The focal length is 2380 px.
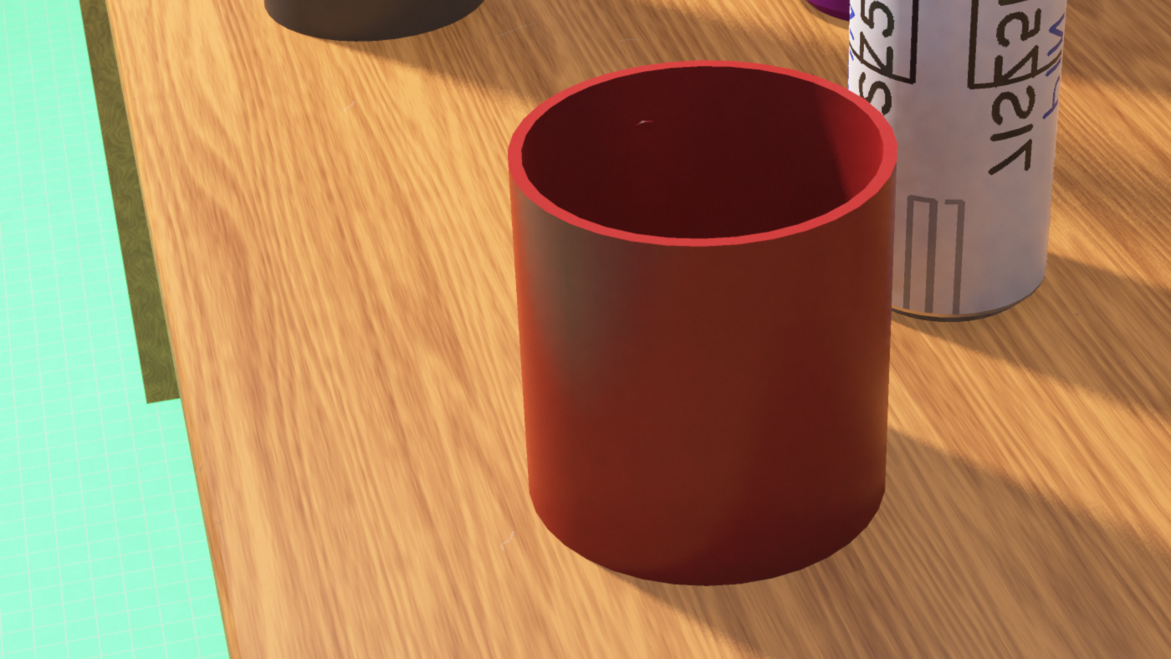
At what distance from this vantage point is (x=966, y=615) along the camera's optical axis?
51.7 centimetres

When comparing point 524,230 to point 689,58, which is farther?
point 689,58

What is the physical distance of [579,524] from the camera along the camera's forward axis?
536mm

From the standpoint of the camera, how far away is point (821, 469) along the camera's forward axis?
0.522m

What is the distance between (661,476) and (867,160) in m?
0.086

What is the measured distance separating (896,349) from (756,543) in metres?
0.102

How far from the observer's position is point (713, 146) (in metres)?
0.562

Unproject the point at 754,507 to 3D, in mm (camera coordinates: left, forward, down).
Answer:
(-37, 519, 39)

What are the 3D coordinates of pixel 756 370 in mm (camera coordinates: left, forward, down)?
(-36, 500, 9)

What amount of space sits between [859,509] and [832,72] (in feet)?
0.770

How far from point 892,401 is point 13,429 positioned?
1.256 meters

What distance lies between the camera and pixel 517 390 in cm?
59.8

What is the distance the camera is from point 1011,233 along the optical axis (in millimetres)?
602

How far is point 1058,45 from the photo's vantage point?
585mm

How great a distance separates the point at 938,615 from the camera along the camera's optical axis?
518 millimetres

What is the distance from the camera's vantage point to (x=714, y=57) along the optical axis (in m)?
0.752

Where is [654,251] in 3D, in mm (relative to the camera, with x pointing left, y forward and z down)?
(-14, 485, -16)

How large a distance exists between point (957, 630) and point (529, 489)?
0.352 ft

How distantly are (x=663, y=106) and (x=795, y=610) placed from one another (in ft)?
0.400

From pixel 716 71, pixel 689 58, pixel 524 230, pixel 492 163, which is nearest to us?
pixel 524 230

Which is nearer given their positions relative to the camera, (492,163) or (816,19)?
(492,163)

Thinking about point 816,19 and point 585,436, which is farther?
point 816,19

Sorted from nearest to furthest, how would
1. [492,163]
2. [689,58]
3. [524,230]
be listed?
[524,230]
[492,163]
[689,58]
